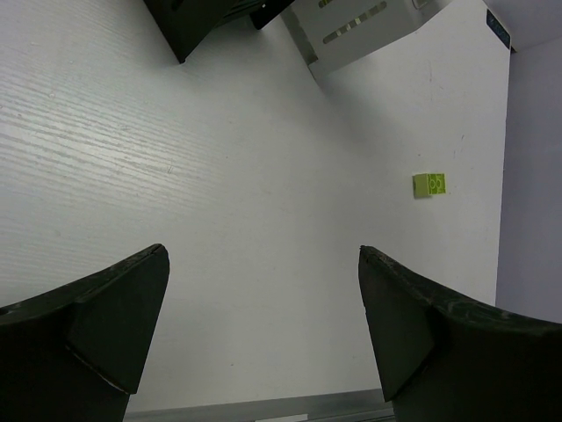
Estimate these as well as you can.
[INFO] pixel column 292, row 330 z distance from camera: 37.1 centimetres
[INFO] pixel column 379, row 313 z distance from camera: 11.9 centimetres
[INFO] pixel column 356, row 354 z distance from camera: 42.7 centimetres
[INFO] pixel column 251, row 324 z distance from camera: 34.2 centimetres
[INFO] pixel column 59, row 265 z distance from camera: 25.1 centimetres
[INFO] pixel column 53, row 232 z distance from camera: 25.0 centimetres
